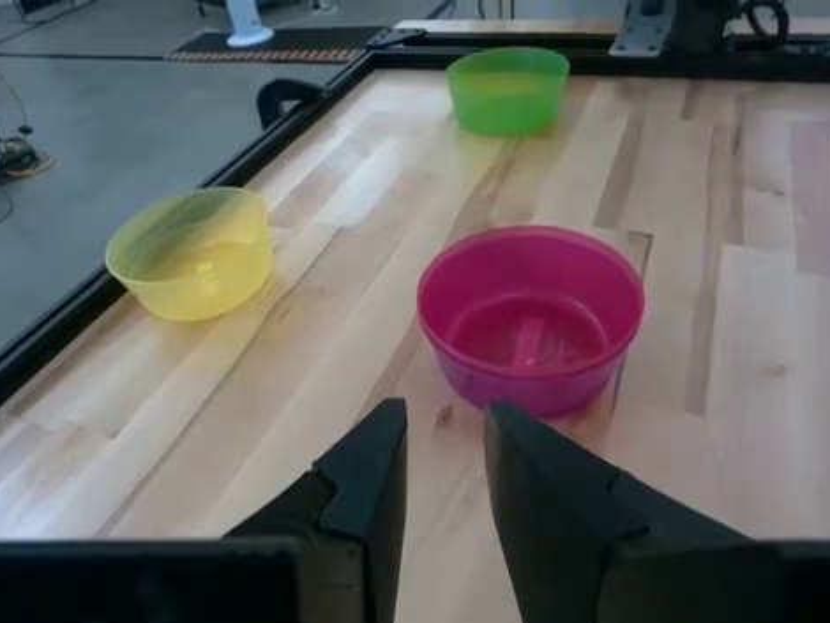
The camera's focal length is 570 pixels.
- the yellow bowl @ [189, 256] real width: 11.2 centimetres
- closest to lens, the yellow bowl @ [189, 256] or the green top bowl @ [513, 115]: The yellow bowl
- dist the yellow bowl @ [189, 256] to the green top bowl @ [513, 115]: 32.5 centimetres
